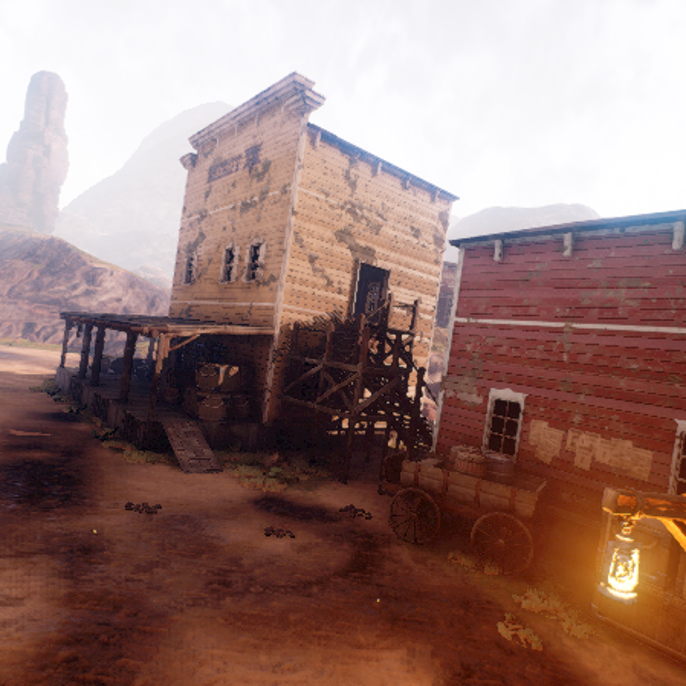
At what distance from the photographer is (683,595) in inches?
276

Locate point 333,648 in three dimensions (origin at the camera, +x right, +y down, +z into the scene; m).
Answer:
(-0.12, 3.89, 6.12)

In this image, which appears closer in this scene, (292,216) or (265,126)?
(292,216)

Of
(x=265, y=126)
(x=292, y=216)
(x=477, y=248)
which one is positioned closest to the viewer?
(x=477, y=248)

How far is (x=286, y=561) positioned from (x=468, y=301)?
8017 millimetres

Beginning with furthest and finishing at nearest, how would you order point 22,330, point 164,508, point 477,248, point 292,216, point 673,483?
point 22,330 → point 292,216 → point 477,248 → point 164,508 → point 673,483

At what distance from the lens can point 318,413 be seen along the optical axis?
15.1 meters

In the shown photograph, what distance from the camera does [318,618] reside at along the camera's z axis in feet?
22.2

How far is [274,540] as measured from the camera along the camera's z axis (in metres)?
9.23

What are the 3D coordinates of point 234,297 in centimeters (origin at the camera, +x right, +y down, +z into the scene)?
(-425, -178, 1902)

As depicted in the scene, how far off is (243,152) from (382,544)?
1620 centimetres

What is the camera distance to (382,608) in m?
7.29

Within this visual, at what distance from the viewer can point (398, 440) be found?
706 inches

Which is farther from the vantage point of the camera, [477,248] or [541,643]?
[477,248]

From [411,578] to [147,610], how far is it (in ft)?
14.3

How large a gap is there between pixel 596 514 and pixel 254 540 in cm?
694

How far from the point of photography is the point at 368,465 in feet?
54.8

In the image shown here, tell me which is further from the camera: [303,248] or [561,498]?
[303,248]

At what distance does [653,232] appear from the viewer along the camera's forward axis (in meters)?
9.88

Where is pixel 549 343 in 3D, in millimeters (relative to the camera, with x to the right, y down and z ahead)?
(4695, 5, 11241)

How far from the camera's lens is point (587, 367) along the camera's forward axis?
34.6ft

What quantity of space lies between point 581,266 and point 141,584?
10.4 meters

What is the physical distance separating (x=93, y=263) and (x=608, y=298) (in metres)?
60.1
